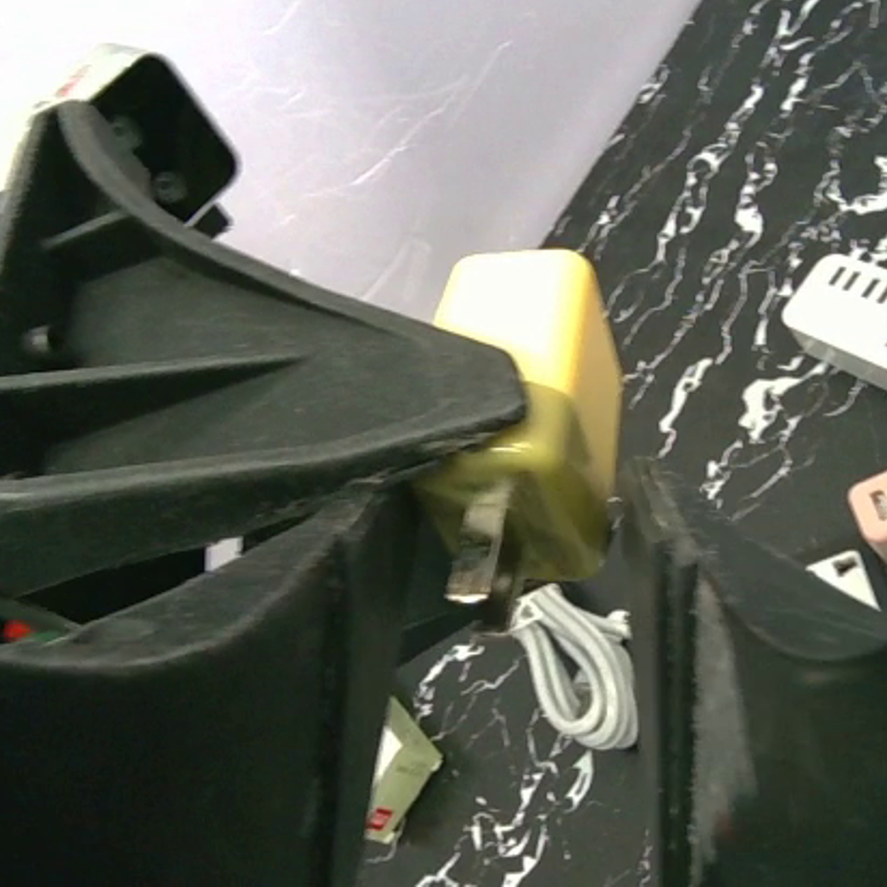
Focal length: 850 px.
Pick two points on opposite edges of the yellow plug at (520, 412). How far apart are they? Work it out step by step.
Actual size ≈ 5.9 cm
Opposite edges: (506, 601), (533, 251)
Apparent size = √((533 - 506)² + (601 - 251)²) = 351 px
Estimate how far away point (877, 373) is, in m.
0.42
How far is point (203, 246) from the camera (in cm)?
14.6
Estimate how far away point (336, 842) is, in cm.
10.1
